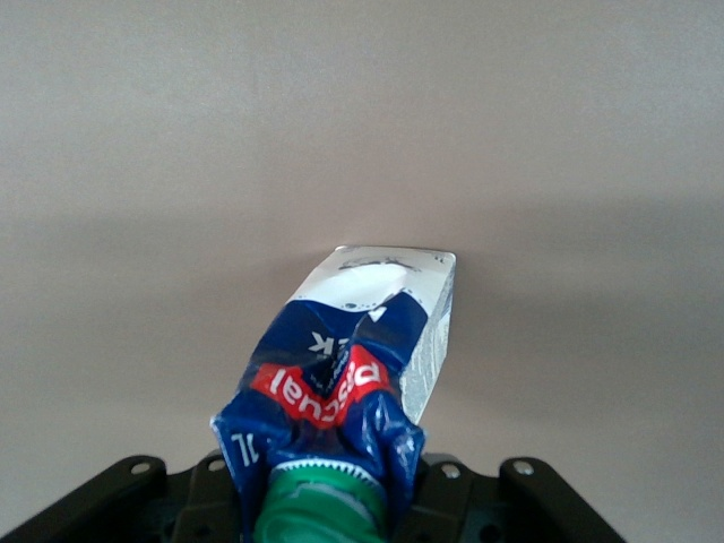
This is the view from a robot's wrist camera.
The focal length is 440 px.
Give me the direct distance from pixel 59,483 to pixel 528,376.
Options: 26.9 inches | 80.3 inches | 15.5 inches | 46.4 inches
15.5 inches
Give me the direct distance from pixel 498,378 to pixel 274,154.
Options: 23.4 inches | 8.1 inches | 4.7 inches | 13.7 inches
8.1 inches
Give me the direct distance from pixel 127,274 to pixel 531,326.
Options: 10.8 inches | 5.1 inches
10.8 inches
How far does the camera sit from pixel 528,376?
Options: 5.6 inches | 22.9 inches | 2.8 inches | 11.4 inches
11.4 inches
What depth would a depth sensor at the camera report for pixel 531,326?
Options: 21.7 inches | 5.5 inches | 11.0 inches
11.0 inches
